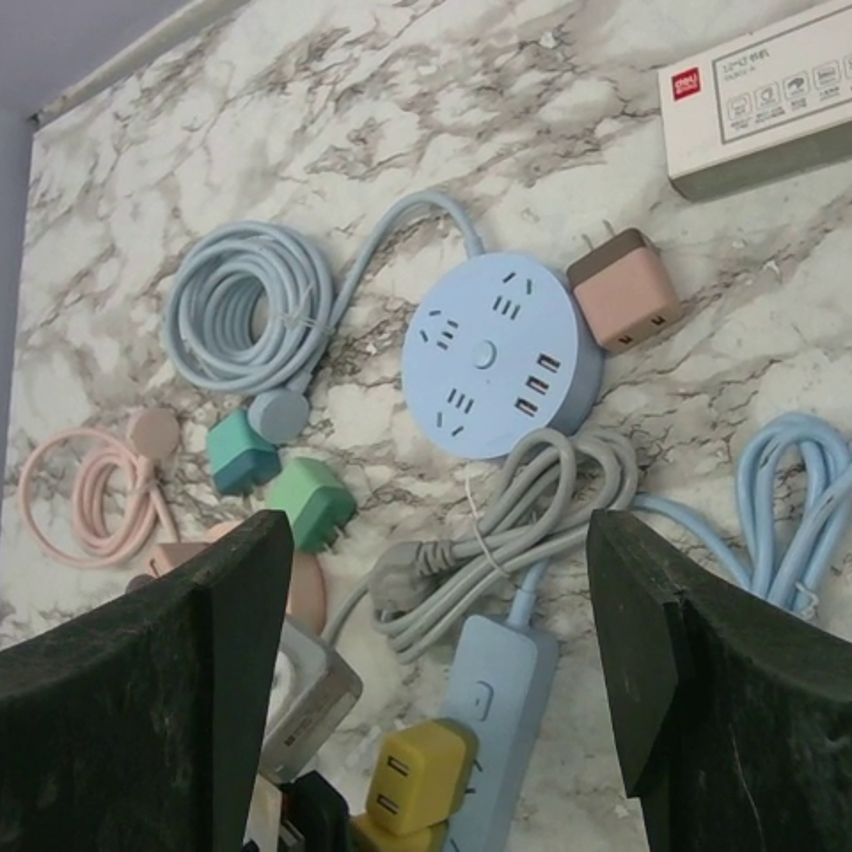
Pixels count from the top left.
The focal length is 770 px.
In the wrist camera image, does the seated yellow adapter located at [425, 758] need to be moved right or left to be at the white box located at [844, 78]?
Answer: Right
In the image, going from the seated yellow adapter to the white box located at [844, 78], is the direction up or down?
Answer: Up
